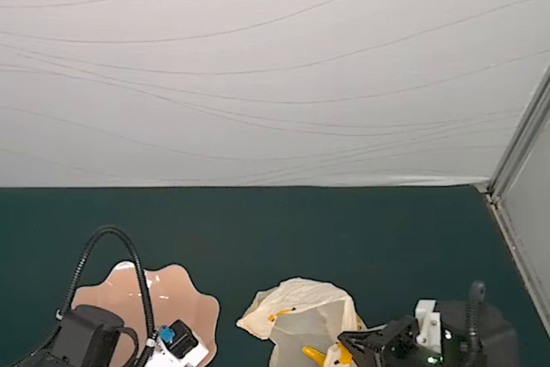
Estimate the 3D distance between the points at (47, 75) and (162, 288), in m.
0.427
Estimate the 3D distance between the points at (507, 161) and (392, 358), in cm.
72.5
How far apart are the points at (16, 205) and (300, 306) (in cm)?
66.0
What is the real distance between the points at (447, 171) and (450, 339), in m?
0.756
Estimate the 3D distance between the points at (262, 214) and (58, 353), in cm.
67.9
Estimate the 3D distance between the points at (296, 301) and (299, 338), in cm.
16.1
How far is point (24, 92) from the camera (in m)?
1.082
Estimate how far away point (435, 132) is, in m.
1.177
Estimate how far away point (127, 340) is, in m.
0.659
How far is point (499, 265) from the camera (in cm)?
116.2
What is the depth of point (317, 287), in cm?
85.1
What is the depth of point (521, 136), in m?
1.166
